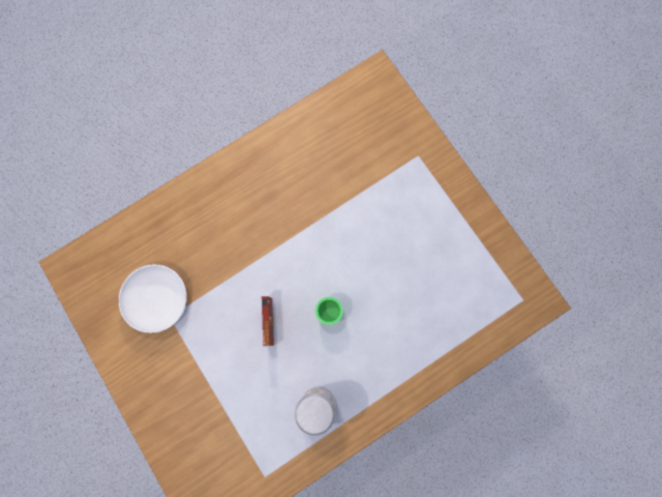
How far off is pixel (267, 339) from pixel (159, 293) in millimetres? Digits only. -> 240
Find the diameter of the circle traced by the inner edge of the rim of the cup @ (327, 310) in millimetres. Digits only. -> 41
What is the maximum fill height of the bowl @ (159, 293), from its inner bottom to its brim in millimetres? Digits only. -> 30
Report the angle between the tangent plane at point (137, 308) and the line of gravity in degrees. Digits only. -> 64
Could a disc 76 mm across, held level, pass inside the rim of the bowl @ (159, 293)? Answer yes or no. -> yes
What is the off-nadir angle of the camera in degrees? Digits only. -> 10
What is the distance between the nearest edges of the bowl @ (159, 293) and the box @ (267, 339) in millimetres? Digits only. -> 144
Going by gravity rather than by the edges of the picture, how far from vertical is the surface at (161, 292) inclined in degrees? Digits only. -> 90
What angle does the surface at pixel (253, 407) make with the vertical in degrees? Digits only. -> 90
